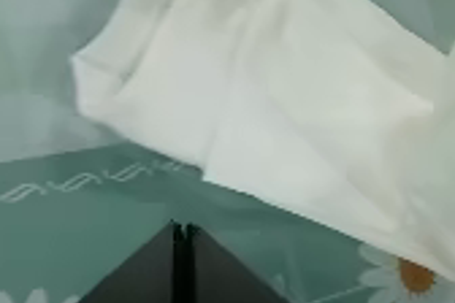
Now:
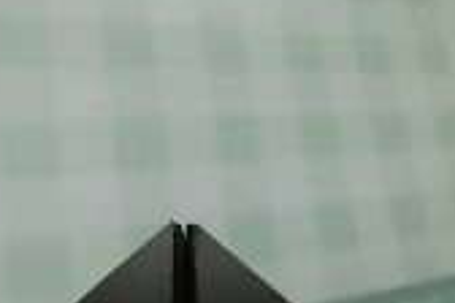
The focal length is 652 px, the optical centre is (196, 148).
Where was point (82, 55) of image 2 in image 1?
out of view
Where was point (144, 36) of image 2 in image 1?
out of view
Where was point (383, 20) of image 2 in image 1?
out of view
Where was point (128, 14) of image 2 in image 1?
out of view
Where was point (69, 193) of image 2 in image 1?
out of view
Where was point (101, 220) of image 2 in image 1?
out of view
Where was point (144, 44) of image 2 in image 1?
out of view
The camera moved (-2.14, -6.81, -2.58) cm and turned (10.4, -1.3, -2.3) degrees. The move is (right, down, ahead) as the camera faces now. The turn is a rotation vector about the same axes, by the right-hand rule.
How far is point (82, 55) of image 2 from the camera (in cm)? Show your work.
In image 1: out of view, so can't triangulate
Depth ≈ 44.7 cm
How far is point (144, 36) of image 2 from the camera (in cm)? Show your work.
In image 1: out of view, so can't triangulate
Depth ≈ 47.4 cm
